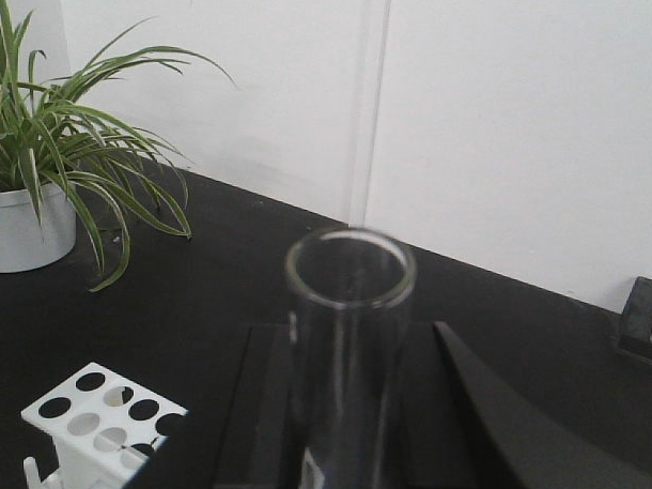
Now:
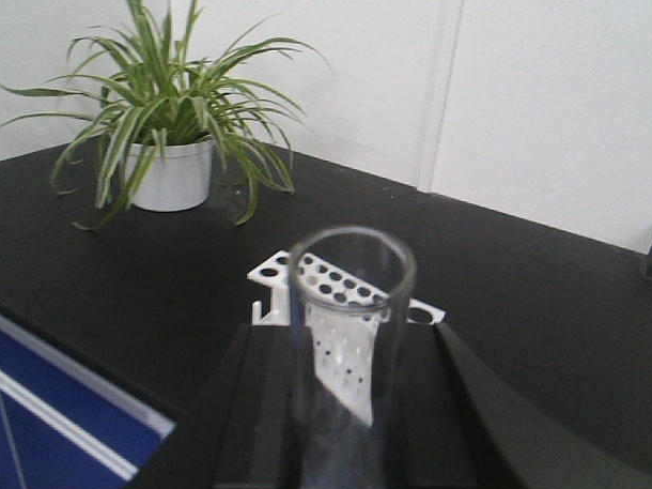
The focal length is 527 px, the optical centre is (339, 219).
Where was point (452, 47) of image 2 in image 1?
[378, 56]
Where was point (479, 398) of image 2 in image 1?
on the gripper
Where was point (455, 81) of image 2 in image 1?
[385, 98]
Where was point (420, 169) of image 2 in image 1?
[351, 201]
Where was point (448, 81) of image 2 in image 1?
[376, 98]
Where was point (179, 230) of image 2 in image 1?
[13, 302]
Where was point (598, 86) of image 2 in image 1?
[555, 106]
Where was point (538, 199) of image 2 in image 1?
[488, 242]
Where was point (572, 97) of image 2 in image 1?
[524, 120]
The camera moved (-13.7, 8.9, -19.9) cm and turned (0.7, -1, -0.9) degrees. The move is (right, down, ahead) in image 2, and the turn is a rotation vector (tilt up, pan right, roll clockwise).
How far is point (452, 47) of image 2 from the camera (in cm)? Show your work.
In image 1: (378, 56)
Lens distortion: small
Corrected for the turn = (378, 56) rotated by (-0.7, 1, 0.9) degrees = (390, 63)
Disparity in x = 390 - 452 = -62 px
Pixels from centre = 390 - 339 = 51 px
Depth = (focal length * move right - pixels from centre * move ahead) / disparity = (527 * (-13.7) - 51 * (-19.9)) / (-62) = (-7219.9 - (-1014.9)) / (-62) = -6205 / (-62) = 100.1 cm
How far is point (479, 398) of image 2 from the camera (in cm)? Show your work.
In image 1: it moves with the camera, so can't triangulate
Depth ≈ 8.5 cm
